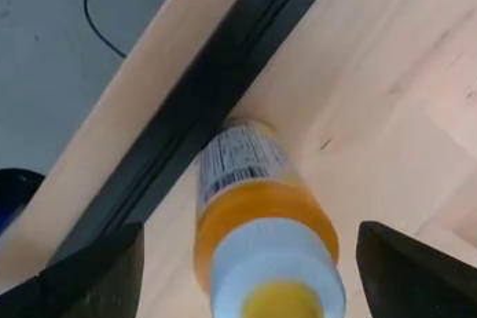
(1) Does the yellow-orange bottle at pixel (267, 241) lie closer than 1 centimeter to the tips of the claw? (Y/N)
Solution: N
